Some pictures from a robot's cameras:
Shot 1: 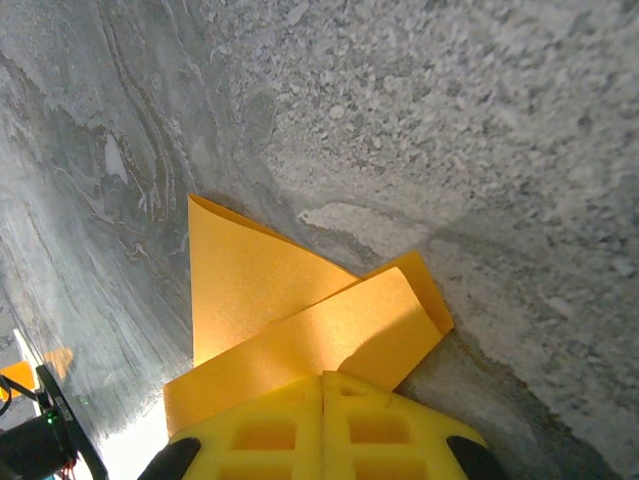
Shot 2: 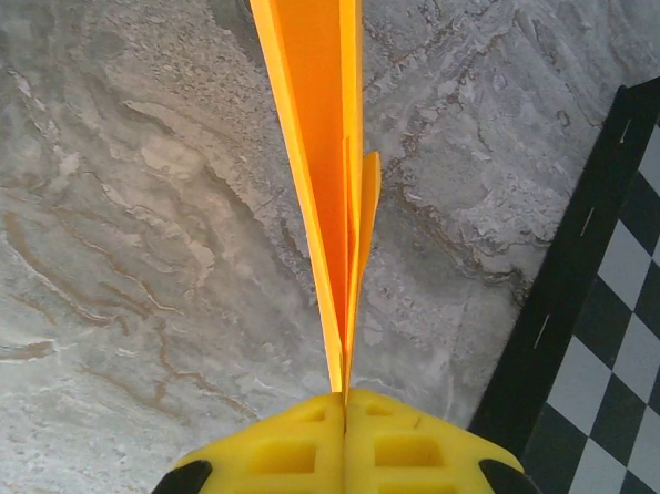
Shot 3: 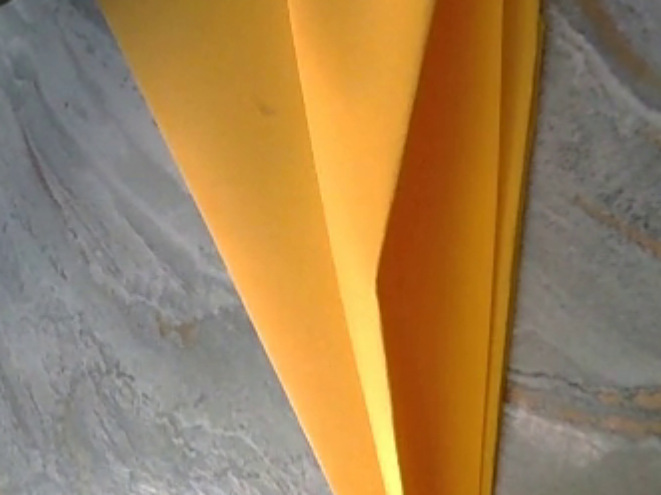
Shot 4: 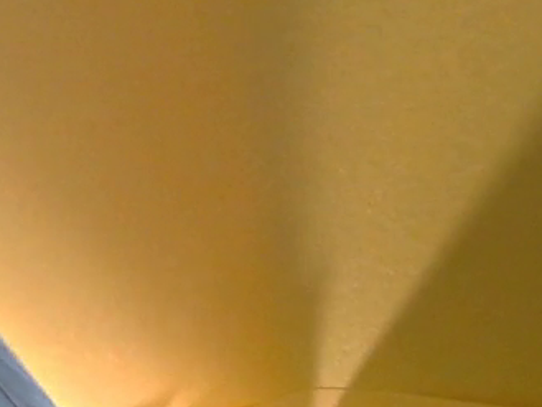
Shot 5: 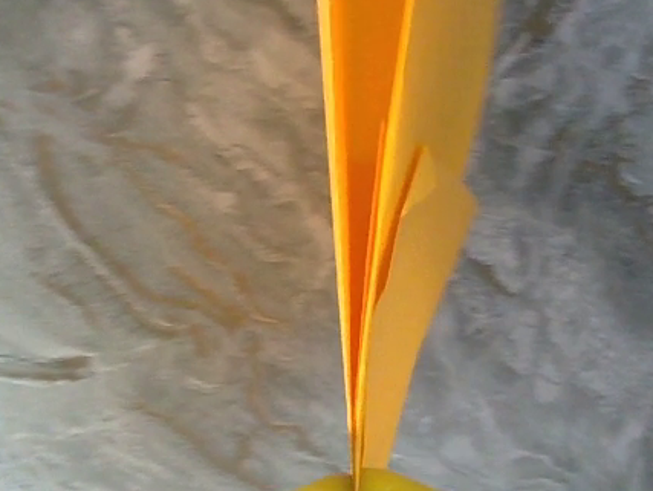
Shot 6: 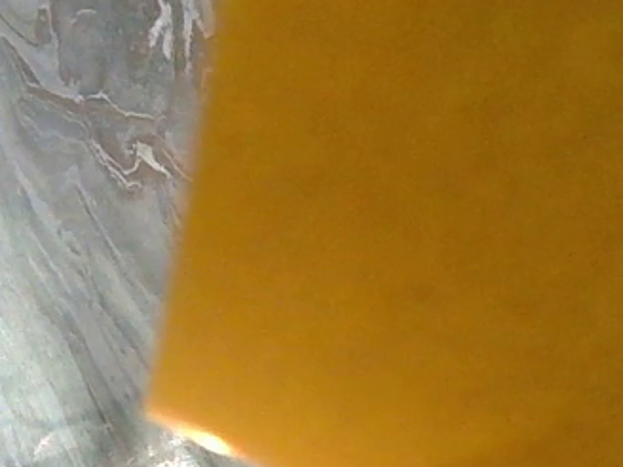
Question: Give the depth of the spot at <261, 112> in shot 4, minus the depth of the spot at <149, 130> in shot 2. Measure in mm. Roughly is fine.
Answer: -108 millimeters

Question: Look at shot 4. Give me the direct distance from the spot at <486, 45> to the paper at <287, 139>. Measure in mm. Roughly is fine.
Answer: 25 millimeters

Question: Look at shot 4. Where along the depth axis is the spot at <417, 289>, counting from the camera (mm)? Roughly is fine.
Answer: 66 millimeters

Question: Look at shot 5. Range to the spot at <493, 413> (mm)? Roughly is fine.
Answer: 182 millimeters

